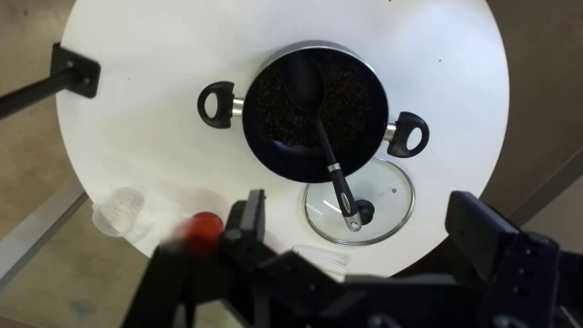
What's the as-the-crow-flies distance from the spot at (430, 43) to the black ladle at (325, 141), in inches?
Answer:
Just about 10.0 in.
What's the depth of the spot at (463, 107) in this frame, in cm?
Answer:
64.4 cm from the camera.
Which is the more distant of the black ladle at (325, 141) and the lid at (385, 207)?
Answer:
The lid sits farther back.
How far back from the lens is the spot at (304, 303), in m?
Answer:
The spot at (304, 303) sits about 0.081 m away.
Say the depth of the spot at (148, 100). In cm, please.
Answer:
The depth is 64.8 cm.
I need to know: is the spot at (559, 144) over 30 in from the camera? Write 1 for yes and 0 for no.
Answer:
1
